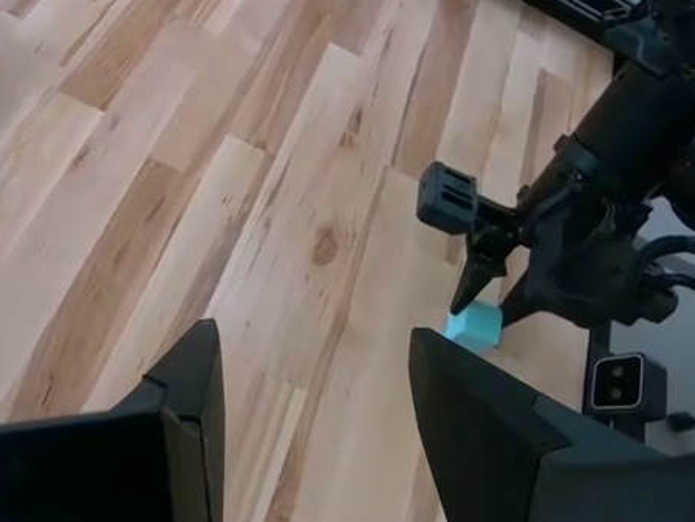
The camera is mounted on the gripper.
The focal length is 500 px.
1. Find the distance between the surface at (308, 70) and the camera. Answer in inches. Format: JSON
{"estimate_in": 18.0}
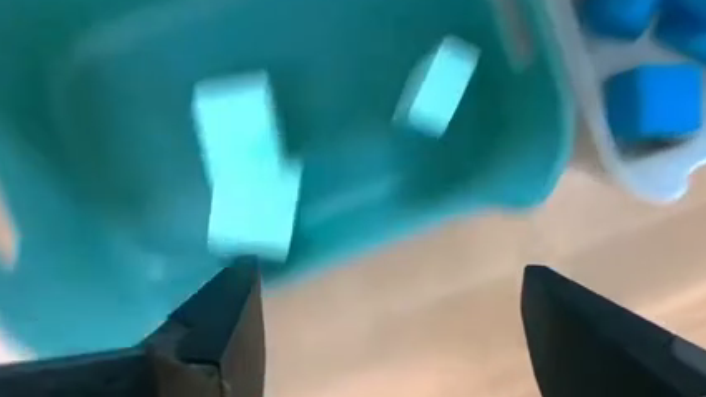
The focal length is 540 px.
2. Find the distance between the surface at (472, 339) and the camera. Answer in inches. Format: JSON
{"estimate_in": 10.6}
